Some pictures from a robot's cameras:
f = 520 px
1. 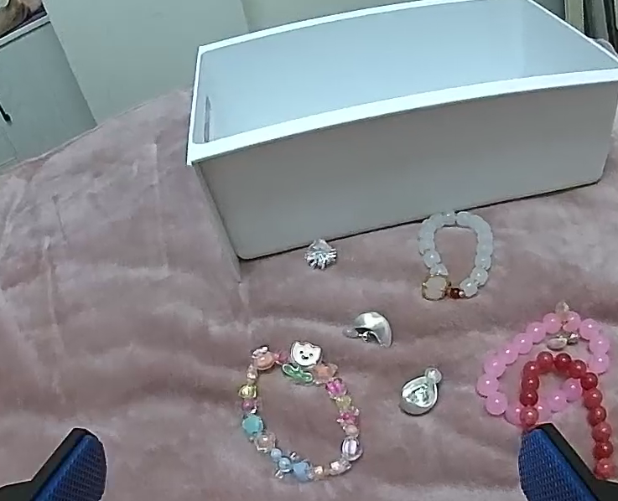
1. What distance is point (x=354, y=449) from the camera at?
Approx. 24.4 cm.
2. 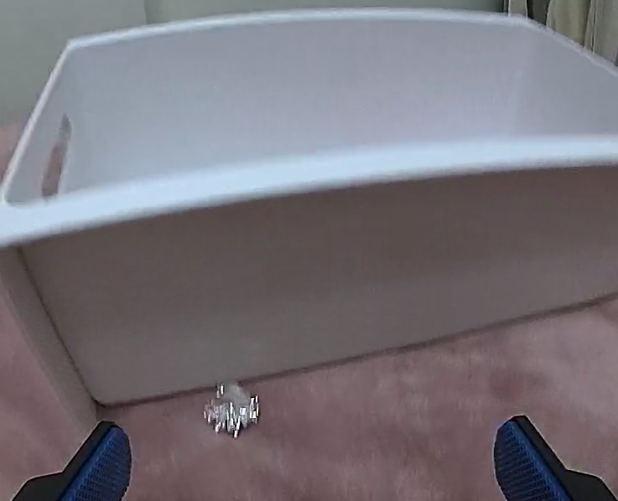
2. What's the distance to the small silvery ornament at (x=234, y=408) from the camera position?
Approx. 18.0 cm.
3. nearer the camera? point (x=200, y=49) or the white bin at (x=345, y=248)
The white bin at (x=345, y=248).
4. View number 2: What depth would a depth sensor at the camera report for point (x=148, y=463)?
Approx. 16.6 cm.
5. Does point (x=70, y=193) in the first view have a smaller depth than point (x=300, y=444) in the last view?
No.
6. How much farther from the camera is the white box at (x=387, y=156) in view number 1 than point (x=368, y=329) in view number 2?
10.9 cm.
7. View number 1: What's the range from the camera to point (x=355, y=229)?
Approx. 34.2 cm.
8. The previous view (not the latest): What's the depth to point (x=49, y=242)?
Approx. 41.6 cm.
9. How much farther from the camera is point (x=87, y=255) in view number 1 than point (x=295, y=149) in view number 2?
8.3 cm.
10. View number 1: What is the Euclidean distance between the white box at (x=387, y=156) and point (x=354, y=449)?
Approx. 16.7 cm.
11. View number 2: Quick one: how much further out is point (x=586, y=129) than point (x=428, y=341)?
Approx. 6.0 cm.
